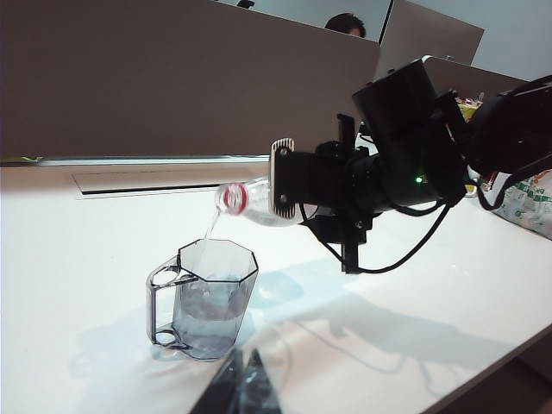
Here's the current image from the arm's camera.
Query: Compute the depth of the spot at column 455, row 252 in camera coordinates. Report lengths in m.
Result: Roughly 0.772 m from the viewpoint.
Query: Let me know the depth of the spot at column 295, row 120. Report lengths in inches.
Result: It's roughly 40.9 in from the lens.
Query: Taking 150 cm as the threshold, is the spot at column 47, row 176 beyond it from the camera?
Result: no
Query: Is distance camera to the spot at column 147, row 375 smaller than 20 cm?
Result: no
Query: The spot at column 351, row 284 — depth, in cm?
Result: Approximately 59.0 cm.
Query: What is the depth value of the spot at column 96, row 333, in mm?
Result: The spot at column 96, row 333 sits about 410 mm away.
